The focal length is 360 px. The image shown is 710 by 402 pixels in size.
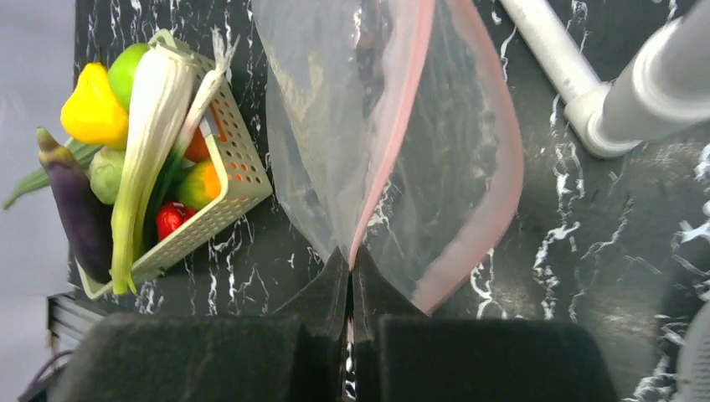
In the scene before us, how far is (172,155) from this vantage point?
37.6cm

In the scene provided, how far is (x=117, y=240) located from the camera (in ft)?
1.313

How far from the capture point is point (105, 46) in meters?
0.585

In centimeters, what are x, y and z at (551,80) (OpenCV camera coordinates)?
(15.8, -10.0, 29.0)

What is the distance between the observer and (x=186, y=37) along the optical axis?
49.4 cm

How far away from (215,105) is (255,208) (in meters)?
0.125

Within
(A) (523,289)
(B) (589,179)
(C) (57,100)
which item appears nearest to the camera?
(B) (589,179)

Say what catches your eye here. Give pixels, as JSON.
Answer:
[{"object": "pink zipper", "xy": [405, 112]}]

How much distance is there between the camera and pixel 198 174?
399 mm

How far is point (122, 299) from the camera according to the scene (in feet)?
1.890

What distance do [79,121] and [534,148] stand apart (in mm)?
449

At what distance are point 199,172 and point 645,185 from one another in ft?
1.341

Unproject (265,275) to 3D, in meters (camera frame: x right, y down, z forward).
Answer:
(-0.107, 0.085, 0.434)

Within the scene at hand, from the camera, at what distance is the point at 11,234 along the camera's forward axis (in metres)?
0.611

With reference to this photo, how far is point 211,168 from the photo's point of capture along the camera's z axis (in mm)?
395

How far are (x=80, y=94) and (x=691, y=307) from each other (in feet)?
1.900

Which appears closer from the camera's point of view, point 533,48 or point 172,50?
point 533,48

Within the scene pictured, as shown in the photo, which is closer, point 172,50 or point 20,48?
point 172,50
